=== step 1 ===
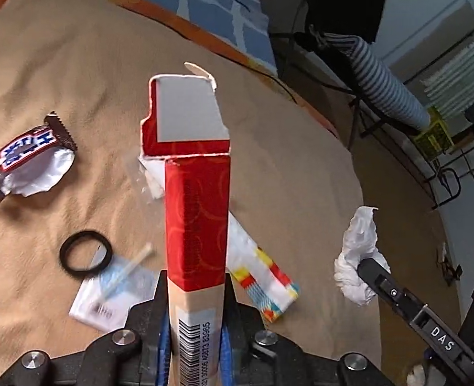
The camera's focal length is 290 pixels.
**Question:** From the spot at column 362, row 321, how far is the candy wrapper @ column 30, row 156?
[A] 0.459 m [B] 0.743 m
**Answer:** [A] 0.459 m

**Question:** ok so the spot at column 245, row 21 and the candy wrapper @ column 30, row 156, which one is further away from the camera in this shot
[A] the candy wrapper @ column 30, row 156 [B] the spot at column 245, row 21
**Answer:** [B] the spot at column 245, row 21

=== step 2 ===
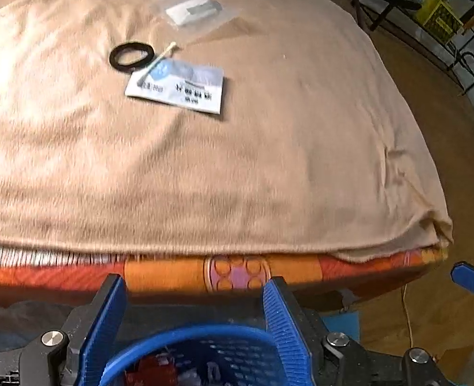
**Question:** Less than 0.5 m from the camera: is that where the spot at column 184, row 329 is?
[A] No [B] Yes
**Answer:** [B] Yes

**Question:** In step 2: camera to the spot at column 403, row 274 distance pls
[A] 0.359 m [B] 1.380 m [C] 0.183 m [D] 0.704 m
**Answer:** [A] 0.359 m

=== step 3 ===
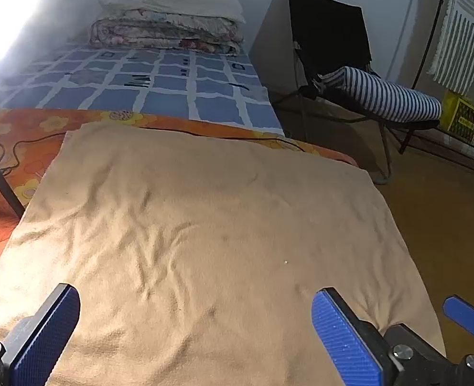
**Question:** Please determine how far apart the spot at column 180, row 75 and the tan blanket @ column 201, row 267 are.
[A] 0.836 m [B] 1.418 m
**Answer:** [A] 0.836 m

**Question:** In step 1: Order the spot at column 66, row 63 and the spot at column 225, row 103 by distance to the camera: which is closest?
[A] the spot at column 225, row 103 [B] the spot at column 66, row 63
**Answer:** [B] the spot at column 66, row 63

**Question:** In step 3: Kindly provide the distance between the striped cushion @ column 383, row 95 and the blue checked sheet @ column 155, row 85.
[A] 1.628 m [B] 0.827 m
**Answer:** [B] 0.827 m

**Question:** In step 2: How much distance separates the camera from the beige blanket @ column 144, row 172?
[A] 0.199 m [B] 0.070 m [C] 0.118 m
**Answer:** [A] 0.199 m

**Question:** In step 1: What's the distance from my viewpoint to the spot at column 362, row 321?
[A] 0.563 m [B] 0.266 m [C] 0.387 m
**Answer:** [C] 0.387 m

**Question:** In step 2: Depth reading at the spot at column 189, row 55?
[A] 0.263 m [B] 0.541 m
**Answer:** [A] 0.263 m

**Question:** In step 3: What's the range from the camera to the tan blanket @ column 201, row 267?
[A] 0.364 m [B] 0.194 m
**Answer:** [A] 0.364 m

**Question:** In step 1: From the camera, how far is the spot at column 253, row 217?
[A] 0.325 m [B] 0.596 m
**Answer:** [A] 0.325 m

